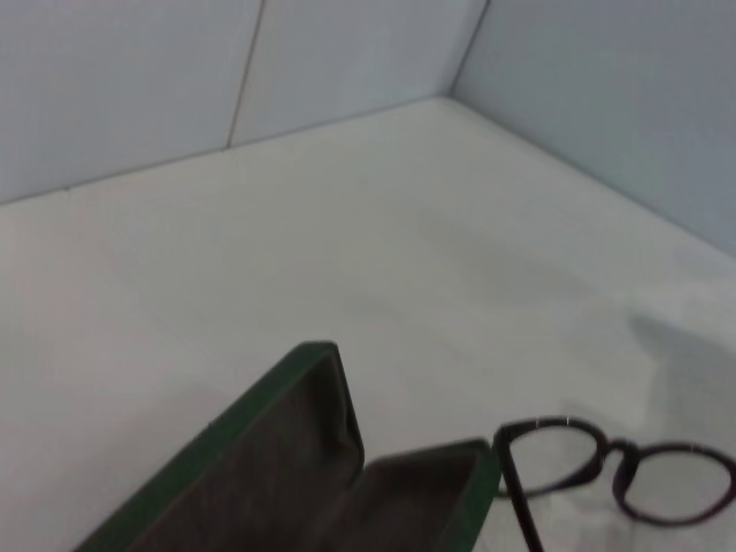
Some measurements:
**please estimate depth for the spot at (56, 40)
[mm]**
339 millimeters

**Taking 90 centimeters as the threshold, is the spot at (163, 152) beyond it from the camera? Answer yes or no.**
No

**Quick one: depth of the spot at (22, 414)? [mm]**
281 millimeters

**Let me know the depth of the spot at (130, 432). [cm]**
29.2 centimeters

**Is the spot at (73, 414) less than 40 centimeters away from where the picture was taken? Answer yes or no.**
Yes

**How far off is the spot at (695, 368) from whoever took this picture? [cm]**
51.2 centimeters

